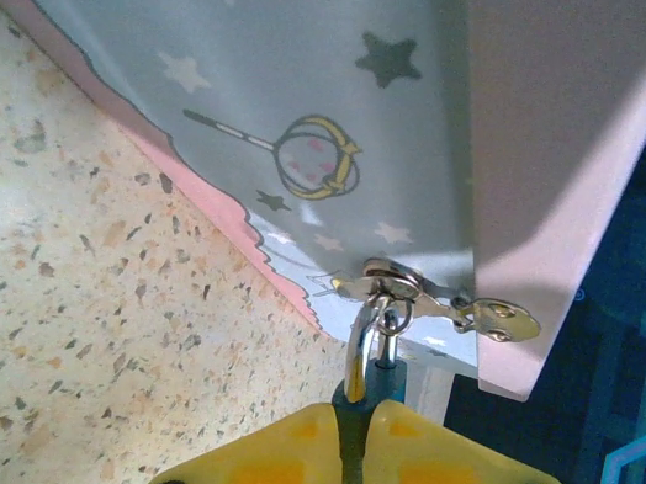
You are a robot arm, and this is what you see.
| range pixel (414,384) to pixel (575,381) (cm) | 37.4 |
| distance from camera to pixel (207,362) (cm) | 11.9 |
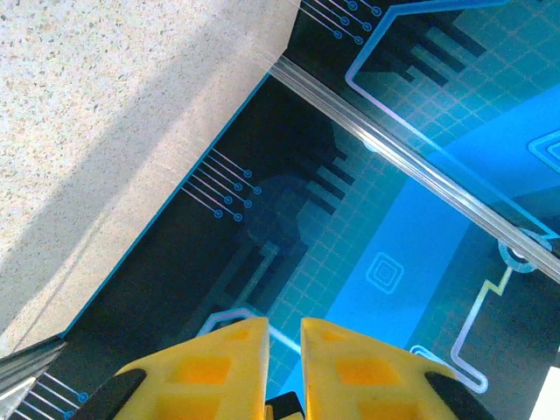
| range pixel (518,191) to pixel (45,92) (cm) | 83.7 |
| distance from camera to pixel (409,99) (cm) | 68.7 |
